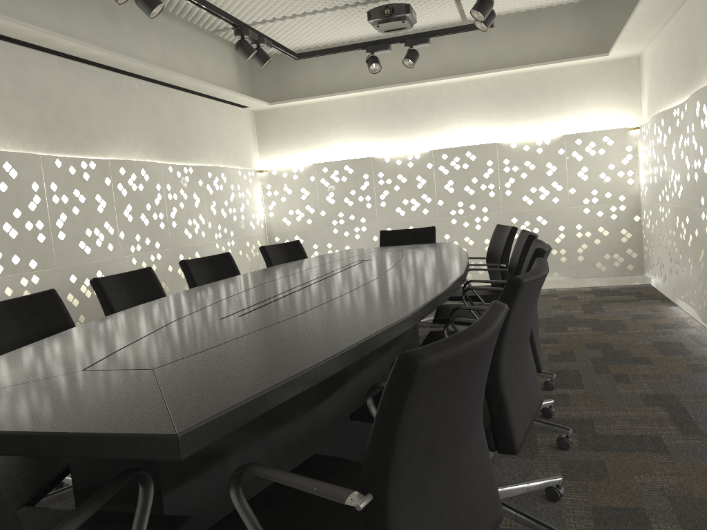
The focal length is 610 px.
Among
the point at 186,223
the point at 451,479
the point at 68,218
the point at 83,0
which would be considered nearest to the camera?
the point at 451,479

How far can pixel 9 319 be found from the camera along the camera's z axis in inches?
80.6

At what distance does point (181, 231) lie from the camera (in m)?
4.79

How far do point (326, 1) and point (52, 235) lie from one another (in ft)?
8.57

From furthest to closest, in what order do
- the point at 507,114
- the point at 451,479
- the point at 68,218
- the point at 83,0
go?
the point at 507,114, the point at 83,0, the point at 68,218, the point at 451,479

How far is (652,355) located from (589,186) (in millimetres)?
2499

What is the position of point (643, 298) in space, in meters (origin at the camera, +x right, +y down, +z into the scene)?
(2.33, 0.27, 4.92)

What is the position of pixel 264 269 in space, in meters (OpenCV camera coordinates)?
(-0.49, 0.02, 3.35)

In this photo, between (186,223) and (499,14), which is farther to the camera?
(499,14)

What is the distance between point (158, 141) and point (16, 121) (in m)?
1.36

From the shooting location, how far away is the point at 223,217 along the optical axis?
18.1ft

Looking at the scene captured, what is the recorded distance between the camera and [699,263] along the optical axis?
3.62 meters

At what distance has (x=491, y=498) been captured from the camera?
46.5 inches

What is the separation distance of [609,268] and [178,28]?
4259 mm

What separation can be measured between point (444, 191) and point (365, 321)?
439 cm

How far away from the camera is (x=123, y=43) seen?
14.3 feet

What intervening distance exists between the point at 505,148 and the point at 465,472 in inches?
194

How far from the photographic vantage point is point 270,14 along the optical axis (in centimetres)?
478

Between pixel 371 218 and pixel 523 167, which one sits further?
pixel 371 218

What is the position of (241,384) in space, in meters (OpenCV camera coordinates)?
(-0.20, 0.22, 1.12)

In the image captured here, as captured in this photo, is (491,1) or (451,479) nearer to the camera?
(451,479)

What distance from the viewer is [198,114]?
5301 millimetres

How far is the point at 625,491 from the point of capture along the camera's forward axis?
1.91 metres
